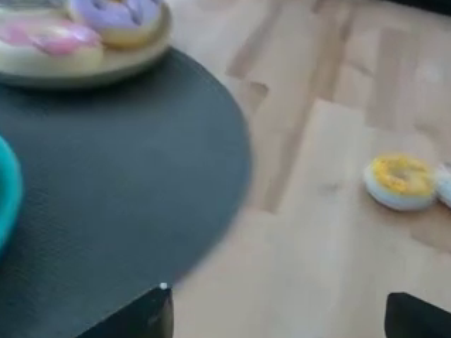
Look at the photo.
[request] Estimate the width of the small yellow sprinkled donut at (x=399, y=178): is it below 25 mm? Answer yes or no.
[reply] No
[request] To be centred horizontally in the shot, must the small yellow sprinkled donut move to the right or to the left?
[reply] left
